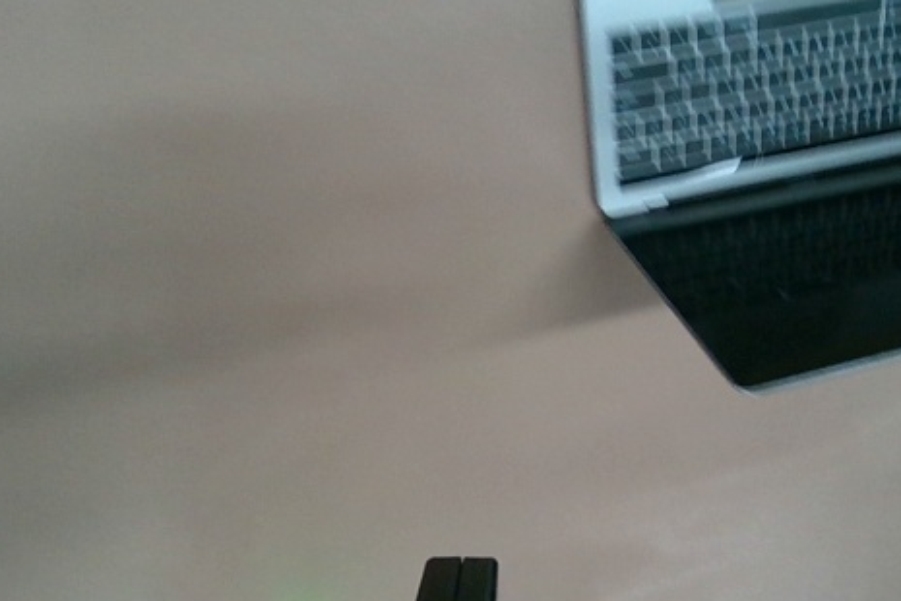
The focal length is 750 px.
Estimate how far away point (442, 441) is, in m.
0.578
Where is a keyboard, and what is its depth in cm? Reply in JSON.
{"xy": [743, 86], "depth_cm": 50.1}
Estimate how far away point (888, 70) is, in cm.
52.0
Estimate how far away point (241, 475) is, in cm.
55.2
